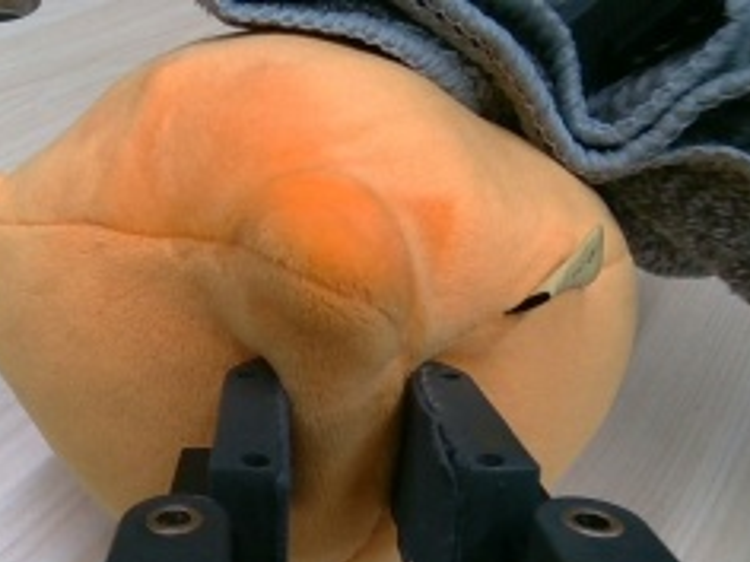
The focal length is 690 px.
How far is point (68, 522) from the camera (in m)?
0.18
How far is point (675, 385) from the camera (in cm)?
23.0
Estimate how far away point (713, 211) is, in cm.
14.2
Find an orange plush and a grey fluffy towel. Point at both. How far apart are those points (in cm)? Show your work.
Orange plush: pixel (281, 214), depth: about 8.6 cm
Grey fluffy towel: pixel (738, 144), depth: about 13.3 cm
Gap in the image plane: about 9.2 cm
Depth gap = 13.3 - 8.6 = 4.7 cm
Straight-line distance = sqrt(gap in the image plane^2 + depth gap^2) = sqrt(9.2^2 + 4.7^2) = 10.3 cm
